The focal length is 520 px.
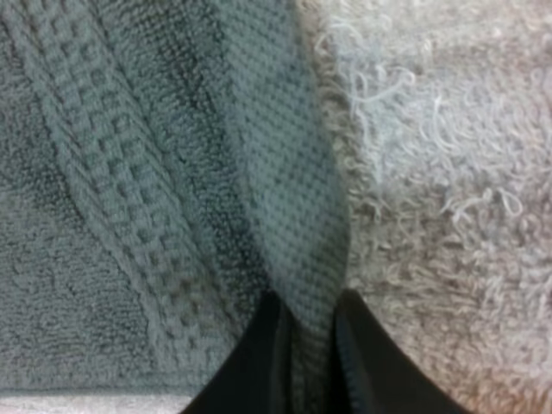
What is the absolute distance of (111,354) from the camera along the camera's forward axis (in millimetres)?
138

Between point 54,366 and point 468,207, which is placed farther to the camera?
point 54,366

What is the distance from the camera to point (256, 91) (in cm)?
11.1

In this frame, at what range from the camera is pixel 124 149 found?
0.127 meters

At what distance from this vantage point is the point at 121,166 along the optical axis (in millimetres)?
128

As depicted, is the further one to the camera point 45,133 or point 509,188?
point 45,133

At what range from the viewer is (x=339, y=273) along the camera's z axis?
0.361 feet

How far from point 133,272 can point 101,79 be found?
0.155ft

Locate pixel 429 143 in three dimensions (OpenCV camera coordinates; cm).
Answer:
(2.8, -1.4, 10.2)

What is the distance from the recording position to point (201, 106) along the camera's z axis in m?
0.120

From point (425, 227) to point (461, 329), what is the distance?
0.023 m

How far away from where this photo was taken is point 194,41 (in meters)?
0.117

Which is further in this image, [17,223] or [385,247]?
[17,223]

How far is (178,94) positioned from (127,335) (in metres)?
0.063

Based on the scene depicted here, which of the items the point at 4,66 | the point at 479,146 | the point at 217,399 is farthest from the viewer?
the point at 4,66

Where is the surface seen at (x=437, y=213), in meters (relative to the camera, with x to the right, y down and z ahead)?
(0.031, 0.000, 0.105)

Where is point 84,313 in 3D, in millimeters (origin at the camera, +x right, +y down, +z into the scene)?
(-52, 26, 140)

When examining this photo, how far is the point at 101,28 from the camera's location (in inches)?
4.89

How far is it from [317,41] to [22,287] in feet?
0.337

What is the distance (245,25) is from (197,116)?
23 millimetres

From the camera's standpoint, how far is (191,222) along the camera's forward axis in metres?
0.126

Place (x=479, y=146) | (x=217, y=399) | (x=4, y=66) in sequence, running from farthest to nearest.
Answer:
(x=4, y=66)
(x=479, y=146)
(x=217, y=399)
